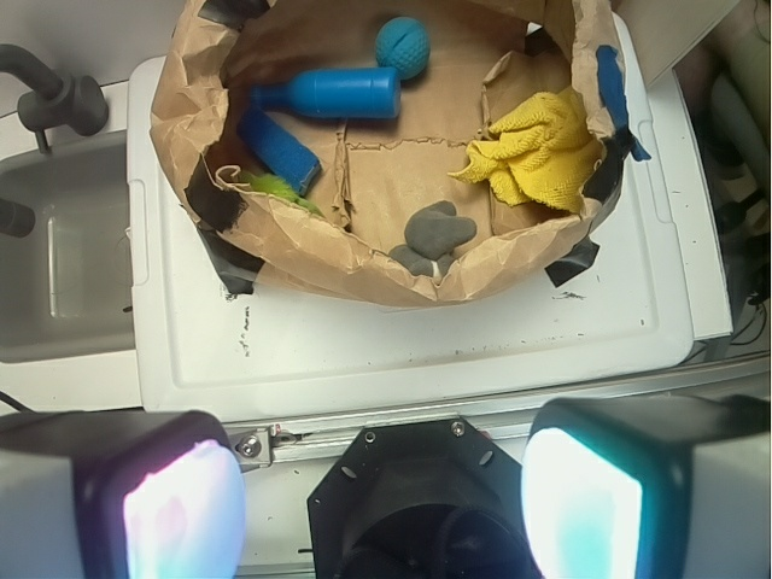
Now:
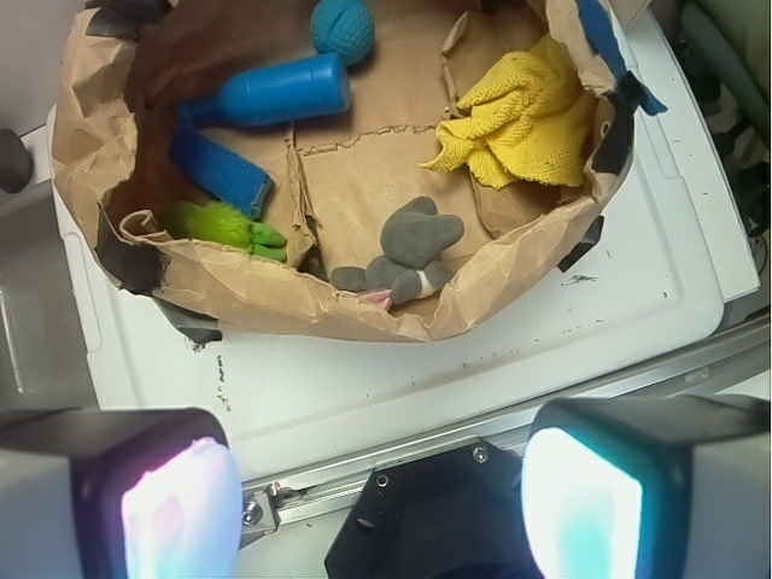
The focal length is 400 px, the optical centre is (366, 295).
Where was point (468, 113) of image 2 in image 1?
[497, 138]
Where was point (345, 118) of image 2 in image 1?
[392, 124]
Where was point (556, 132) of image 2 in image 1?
[568, 165]
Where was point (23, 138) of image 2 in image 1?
[103, 88]
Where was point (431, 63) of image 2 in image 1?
[473, 89]
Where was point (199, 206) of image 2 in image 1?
[256, 176]
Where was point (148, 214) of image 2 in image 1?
[237, 168]
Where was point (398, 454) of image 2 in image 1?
[387, 417]
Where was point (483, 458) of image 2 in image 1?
[459, 432]
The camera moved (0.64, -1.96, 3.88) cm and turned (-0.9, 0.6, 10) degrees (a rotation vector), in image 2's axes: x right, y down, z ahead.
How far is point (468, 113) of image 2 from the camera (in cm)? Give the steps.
In image 1: (497, 138)
Lens distortion: small
With the camera's turn undone = (497, 138) rotated by (0.9, -0.6, -10) degrees = (463, 111)
Shift in x = 463 − 468 = -5 px, too small to triangulate
Depth ≈ 24.5 cm
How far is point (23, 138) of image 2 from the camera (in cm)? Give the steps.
In image 1: (103, 88)
Lens distortion: too large to triangulate
Depth ≈ 28.9 cm
